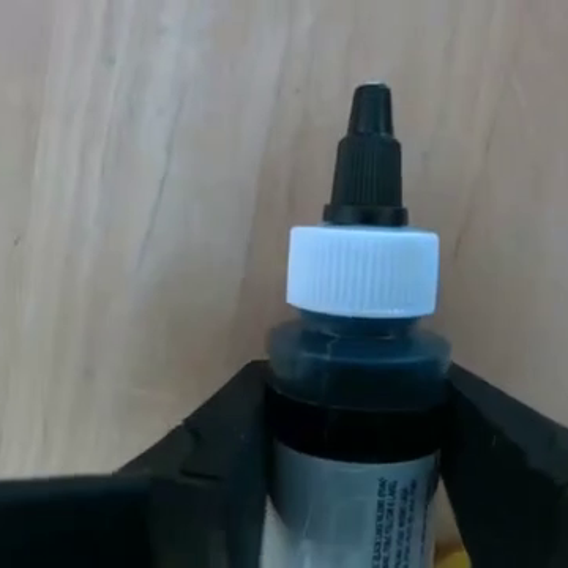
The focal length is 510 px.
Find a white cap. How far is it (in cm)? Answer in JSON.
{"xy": [360, 272], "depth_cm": 7.7}
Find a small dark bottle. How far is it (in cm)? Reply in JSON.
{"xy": [358, 401], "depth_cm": 7.8}
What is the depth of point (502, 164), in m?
0.108
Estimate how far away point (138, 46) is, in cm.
9.9
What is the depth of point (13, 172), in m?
0.102
